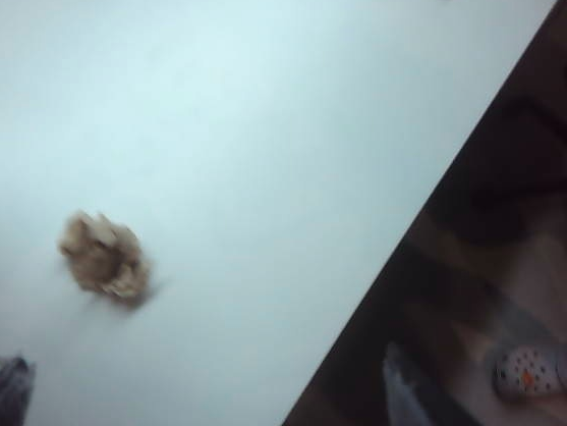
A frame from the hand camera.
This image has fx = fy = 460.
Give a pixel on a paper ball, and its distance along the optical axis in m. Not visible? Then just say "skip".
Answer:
x=105, y=258, 0.29 m
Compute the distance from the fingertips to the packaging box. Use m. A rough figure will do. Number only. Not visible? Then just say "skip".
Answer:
skip
